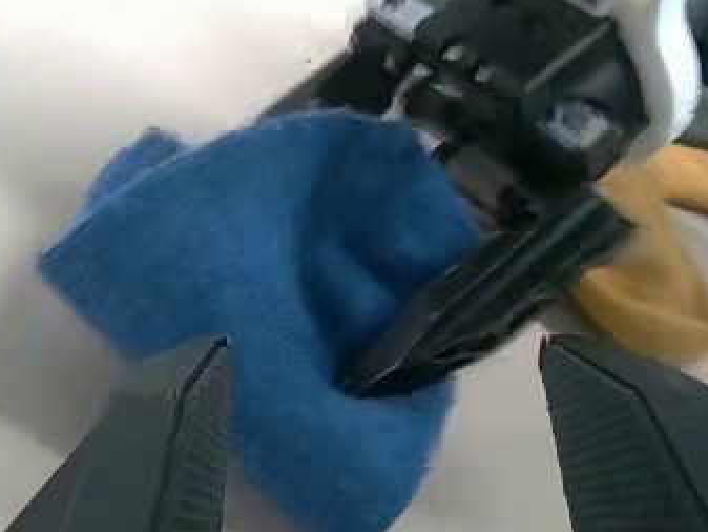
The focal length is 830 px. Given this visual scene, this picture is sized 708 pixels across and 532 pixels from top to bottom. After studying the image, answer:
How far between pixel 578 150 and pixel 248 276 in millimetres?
79

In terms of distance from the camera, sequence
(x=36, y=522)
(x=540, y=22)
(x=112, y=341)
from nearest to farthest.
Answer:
(x=36, y=522) → (x=112, y=341) → (x=540, y=22)

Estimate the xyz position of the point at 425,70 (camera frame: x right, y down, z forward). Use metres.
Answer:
(0.017, -0.048, 0.207)

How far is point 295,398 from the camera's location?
153 mm

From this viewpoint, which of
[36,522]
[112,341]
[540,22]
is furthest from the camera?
[540,22]

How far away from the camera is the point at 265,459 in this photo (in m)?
0.149

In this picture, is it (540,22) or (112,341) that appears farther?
(540,22)

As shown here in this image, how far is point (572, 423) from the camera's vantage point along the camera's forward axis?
0.095 metres

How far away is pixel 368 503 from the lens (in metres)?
0.149

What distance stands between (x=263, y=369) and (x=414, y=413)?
0.034m

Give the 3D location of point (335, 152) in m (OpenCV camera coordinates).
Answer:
(-0.004, -0.023, 0.169)

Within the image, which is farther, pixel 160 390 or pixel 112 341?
pixel 112 341

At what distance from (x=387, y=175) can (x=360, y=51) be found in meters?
0.061

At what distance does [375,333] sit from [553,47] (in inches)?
2.97

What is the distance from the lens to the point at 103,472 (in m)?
0.070

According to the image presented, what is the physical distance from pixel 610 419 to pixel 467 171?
4.78 inches

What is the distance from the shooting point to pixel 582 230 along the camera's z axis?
0.574ft

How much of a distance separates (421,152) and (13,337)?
0.305ft

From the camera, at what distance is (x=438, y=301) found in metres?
0.169

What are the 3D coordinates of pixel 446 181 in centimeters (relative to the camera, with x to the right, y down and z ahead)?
(1.9, -1.7, 17.7)

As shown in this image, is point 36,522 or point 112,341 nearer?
point 36,522

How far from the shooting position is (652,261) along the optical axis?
261 millimetres

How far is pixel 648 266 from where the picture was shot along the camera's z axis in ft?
0.844
